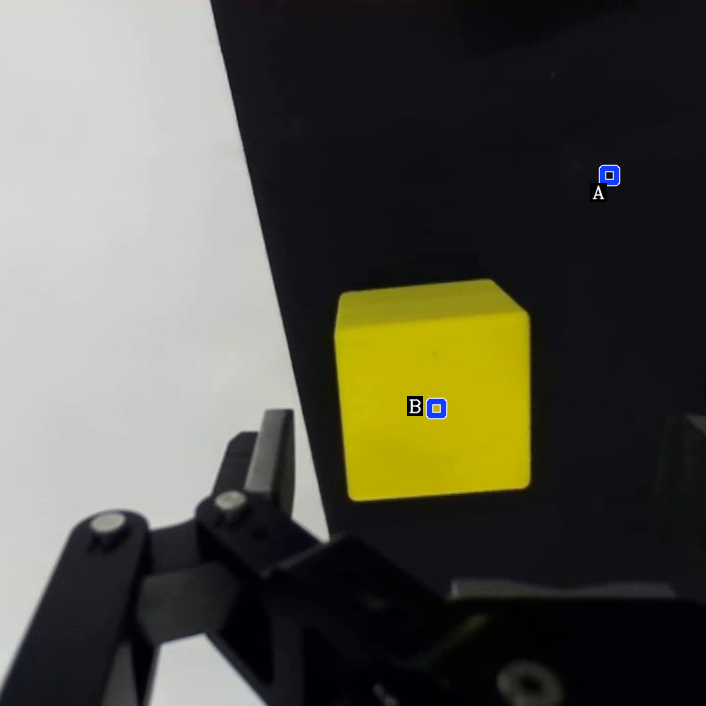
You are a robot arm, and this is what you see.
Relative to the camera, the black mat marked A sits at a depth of 223 mm.
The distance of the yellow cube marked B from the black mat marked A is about 97 mm.
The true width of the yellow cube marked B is 51 mm.
